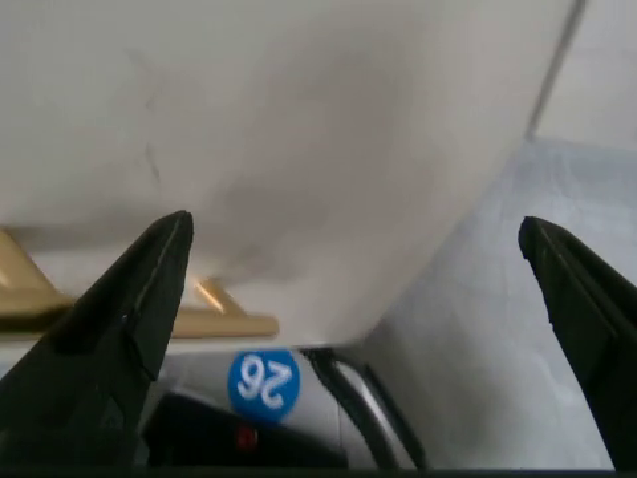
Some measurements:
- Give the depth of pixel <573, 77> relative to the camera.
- around 47.9 cm
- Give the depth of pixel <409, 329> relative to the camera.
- around 72.7 cm
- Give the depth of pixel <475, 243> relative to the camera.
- around 71.6 cm
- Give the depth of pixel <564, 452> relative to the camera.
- around 62.2 cm
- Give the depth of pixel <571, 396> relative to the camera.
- around 63.2 cm
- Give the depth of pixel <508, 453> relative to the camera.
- around 64.7 cm
